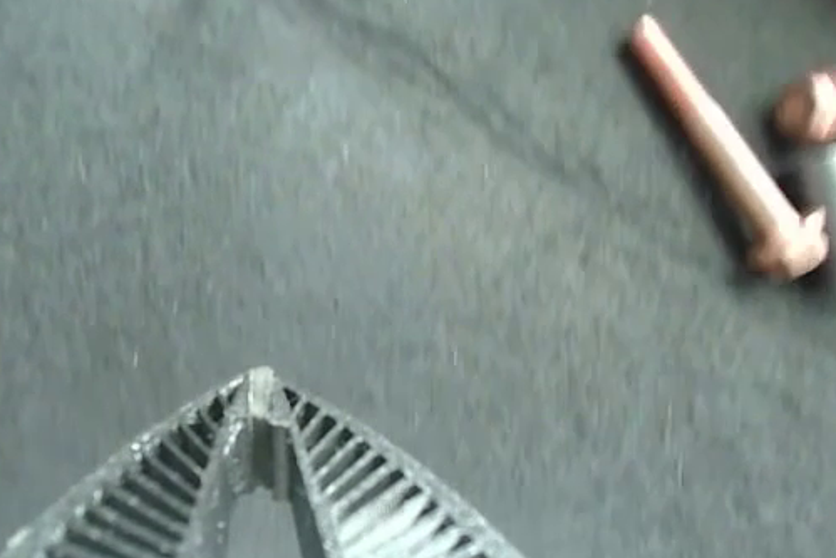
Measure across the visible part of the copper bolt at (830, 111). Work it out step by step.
Real span: about 1.9 cm
Edge pixels: (830, 69), (830, 141)
Span in pixels = 141 - 69 = 72 px
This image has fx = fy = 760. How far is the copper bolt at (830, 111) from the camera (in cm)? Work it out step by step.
Depth = focal length * real span / span in pixels = 760 * 1.9 / 72 = 20.1 cm
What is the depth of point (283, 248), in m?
0.168
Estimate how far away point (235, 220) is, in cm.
16.6
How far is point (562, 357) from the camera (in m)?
0.181
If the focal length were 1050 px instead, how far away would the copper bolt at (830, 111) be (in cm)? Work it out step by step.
Depth = focal length * real span / span in pixels = 1050 * 1.9 / 72 = 27.7 cm
